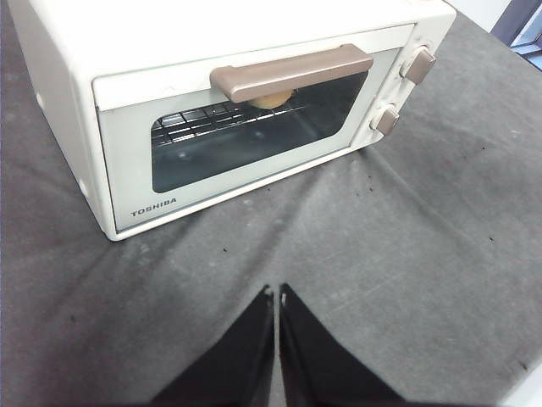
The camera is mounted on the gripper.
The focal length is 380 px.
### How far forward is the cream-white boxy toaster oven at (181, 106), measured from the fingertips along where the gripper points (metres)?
around 0.166 metres

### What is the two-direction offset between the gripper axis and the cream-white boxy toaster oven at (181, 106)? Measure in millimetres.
68 millimetres left / 41 millimetres up

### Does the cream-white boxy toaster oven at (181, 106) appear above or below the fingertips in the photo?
above

